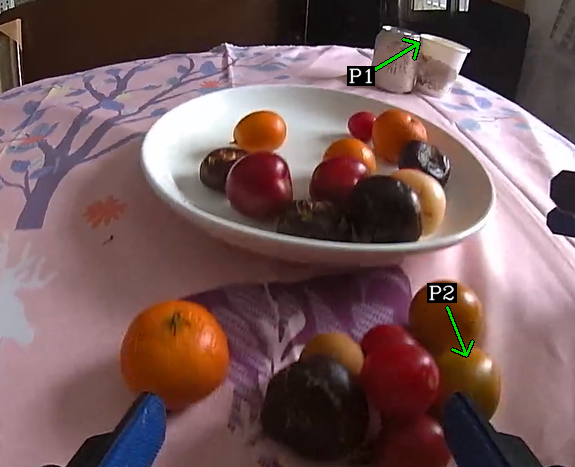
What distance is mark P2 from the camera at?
14.6 cm.
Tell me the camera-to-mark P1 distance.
47.9 cm.
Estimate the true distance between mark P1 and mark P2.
47.2 cm.
